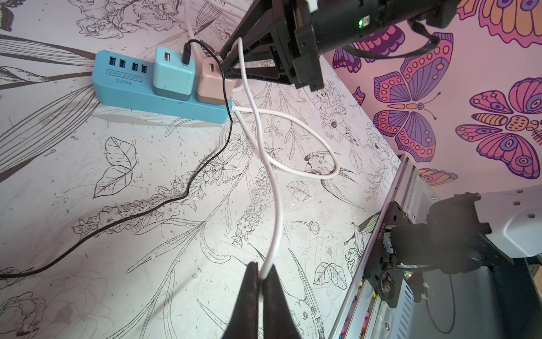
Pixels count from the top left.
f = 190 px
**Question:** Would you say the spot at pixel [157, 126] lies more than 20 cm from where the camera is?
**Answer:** yep

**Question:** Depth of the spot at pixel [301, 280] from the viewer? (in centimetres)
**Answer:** 26.3 cm

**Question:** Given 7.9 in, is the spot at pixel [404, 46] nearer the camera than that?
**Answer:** nope

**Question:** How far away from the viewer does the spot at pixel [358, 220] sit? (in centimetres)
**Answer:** 36.5 cm

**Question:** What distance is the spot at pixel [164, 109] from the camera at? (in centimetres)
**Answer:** 24.4 cm

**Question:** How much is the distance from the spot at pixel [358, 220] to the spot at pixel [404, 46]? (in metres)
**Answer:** 0.416 m

